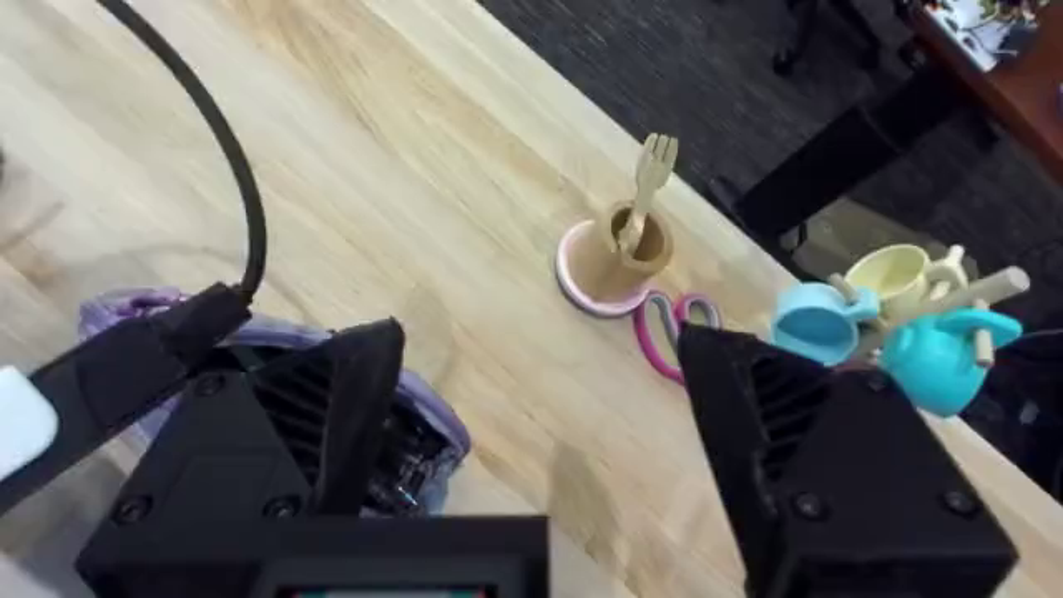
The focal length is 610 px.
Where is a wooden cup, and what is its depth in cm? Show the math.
Pixel: (610, 273)
Edges: (594, 226), (645, 281)
Size in pixels = √((645 − 594)² + (281 − 226)²) = 75 px
Actual size ≈ 5.2 cm
Depth = focal length × actual size / size in pixels = 610 × 5.2 / 75 = 42.3 cm
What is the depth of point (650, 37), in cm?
184.3
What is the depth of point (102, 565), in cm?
9.7
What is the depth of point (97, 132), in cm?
40.3
